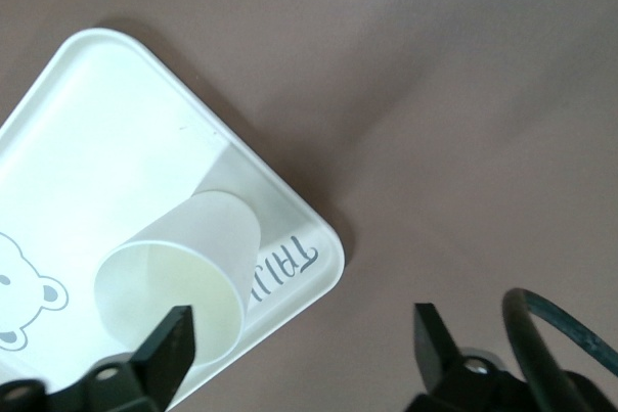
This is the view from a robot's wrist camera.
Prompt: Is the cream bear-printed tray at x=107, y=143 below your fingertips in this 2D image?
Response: No.

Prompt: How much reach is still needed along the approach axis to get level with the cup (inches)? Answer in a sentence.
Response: In the pointing direction, the distance still to close between the jaws and the cup is 2.1 inches.

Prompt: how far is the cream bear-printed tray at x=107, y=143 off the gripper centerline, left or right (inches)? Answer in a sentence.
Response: The side-to-side move that centers the gripper on the cream bear-printed tray is 5.1 inches to the left.

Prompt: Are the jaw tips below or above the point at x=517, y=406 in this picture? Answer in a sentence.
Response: The jaw tips appear above the point at x=517, y=406 in the picture.

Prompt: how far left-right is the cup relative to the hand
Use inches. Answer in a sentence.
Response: The arm's lateral step to align the jaws with the cup is 3.5 inches to the left.

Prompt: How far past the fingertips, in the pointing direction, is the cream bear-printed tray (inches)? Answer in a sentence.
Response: The approach depth from the fingertips to the cream bear-printed tray is about 3.8 inches.

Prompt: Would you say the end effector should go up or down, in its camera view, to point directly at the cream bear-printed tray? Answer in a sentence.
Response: To face the cream bear-printed tray head-on, the arm should shift in its camera frame up.

